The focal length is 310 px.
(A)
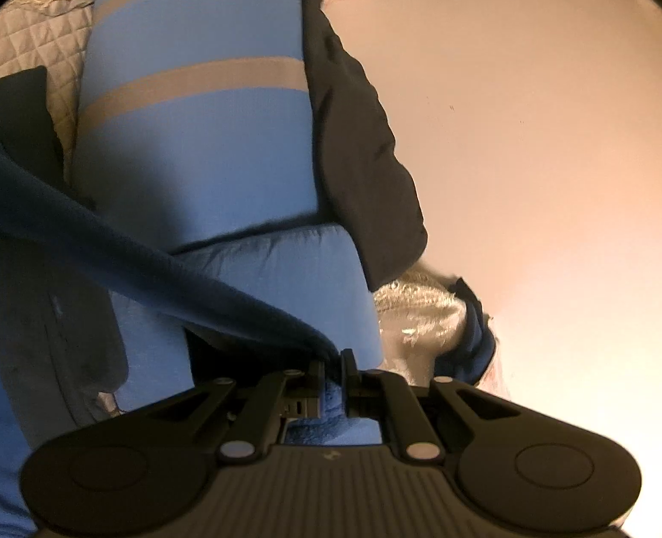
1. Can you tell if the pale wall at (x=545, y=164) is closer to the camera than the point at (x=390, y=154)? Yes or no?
No.
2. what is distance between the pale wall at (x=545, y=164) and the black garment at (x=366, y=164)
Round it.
About 46 cm, straight-line.
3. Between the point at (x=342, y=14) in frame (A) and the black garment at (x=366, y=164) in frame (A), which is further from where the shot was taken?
The point at (x=342, y=14) in frame (A) is further.
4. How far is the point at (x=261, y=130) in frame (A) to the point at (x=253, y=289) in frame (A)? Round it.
Roughly 17 cm in a straight line.
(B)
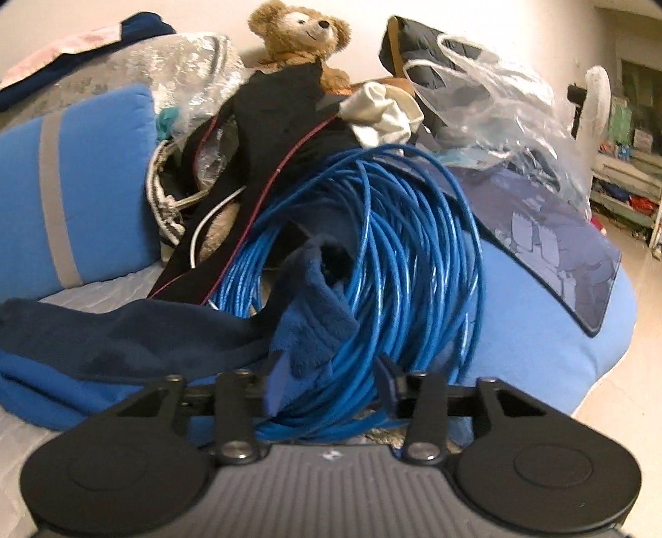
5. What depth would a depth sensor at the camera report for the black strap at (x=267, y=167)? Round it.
35 cm, roughly.
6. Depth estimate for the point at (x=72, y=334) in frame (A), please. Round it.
24 cm, roughly.
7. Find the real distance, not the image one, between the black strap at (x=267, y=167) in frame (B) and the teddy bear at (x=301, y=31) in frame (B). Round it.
That's roughly 50 cm.
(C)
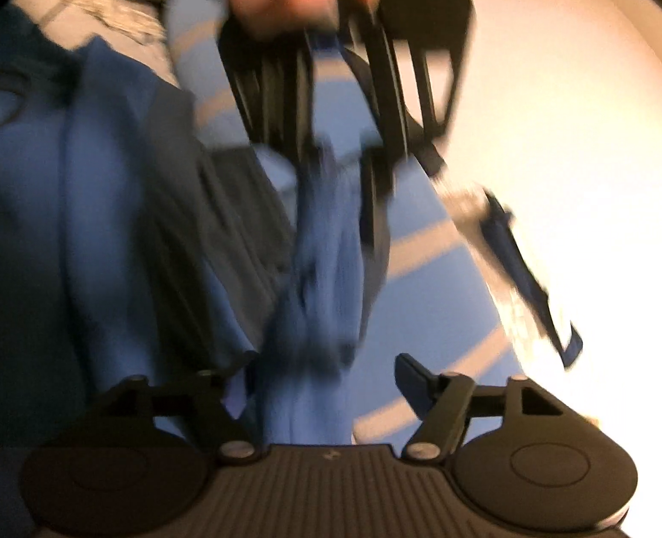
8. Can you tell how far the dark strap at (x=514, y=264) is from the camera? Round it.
The depth is 55 cm.
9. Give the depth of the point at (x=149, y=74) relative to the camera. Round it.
About 31 cm.
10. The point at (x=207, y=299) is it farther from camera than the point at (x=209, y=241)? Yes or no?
No.
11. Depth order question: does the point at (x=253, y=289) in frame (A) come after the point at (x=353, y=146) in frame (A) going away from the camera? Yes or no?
No.
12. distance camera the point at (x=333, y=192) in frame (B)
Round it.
30 cm or so.
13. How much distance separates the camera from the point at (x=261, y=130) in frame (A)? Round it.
About 31 cm from the camera.
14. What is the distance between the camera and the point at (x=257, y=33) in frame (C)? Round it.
11 cm or so.
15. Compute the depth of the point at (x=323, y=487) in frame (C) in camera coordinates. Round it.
Somewhere near 4 cm.
